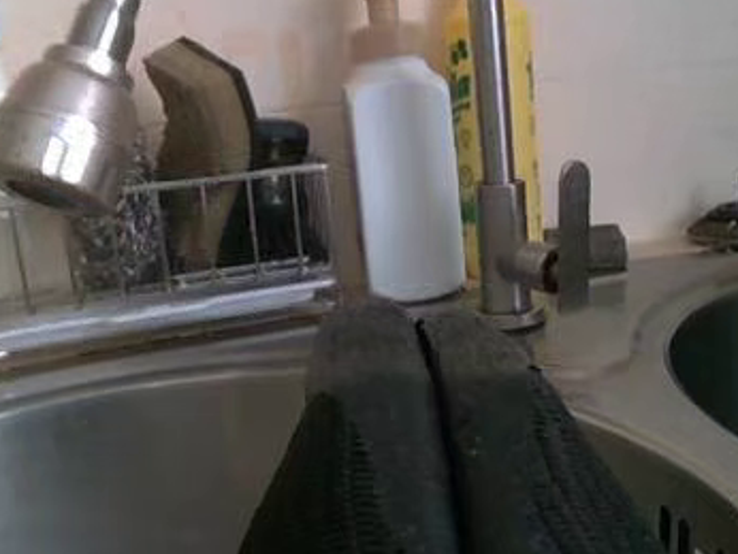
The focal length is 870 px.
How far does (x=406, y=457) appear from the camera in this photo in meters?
0.066

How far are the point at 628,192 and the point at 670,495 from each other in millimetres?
315

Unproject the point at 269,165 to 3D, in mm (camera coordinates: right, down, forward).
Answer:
(-51, -57, 438)

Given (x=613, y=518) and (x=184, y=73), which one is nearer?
(x=613, y=518)

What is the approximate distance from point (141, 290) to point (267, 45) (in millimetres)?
157

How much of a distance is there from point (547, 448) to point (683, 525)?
0.233 meters

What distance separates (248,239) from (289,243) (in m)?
0.021

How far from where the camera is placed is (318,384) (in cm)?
7.6

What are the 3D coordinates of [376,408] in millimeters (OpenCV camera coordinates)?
(0, 11, 70)

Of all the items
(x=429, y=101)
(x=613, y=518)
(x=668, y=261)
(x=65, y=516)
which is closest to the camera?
(x=613, y=518)

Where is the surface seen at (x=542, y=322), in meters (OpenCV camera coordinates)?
(0.085, 0.023, 0.431)

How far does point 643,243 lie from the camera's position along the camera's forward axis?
56.5 centimetres

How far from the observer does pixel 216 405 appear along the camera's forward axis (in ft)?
1.308

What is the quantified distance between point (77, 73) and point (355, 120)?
0.750 ft

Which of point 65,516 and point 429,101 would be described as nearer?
point 65,516

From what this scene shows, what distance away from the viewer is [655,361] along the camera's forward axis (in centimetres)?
37.9

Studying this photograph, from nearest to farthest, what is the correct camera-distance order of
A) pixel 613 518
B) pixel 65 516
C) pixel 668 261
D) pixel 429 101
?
pixel 613 518, pixel 65 516, pixel 429 101, pixel 668 261

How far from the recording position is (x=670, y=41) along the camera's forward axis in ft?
1.807

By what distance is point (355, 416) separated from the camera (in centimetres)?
6.9

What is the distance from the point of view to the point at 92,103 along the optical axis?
0.231m

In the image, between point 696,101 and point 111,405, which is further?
point 696,101

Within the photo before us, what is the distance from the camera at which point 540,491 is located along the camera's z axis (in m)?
0.064

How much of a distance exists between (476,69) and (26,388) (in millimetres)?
255
